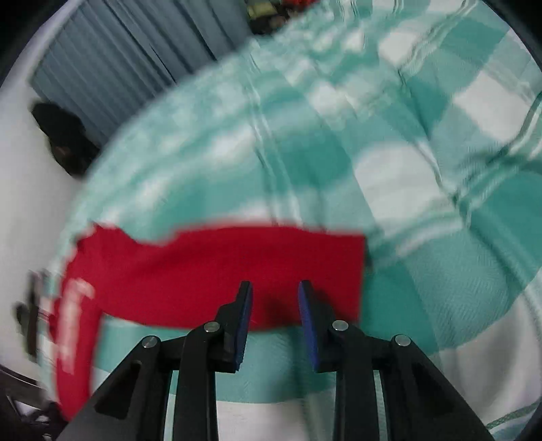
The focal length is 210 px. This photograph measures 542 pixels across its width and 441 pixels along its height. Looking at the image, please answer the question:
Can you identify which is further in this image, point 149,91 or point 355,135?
point 149,91

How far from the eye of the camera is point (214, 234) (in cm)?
19.3

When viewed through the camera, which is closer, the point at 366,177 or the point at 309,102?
the point at 366,177

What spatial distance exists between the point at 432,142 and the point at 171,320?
0.298 meters

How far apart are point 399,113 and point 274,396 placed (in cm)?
27.6

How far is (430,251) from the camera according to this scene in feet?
0.351

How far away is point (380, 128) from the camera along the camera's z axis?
0.564 feet

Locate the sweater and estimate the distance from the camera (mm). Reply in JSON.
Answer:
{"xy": [203, 268], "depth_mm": 184}

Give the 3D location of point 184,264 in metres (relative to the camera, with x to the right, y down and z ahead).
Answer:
(-0.092, 0.033, 0.197)

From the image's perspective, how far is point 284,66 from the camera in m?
0.392

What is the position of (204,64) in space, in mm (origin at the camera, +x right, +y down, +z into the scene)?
(-684, -1641, 1456)

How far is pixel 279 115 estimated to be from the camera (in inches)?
10.54

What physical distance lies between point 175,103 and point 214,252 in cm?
88.4

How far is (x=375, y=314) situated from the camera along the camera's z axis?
0.111 m

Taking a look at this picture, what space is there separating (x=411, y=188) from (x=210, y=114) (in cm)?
44.5

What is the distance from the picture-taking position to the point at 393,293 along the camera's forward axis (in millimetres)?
111

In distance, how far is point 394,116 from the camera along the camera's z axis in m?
0.169

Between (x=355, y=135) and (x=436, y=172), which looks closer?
(x=436, y=172)
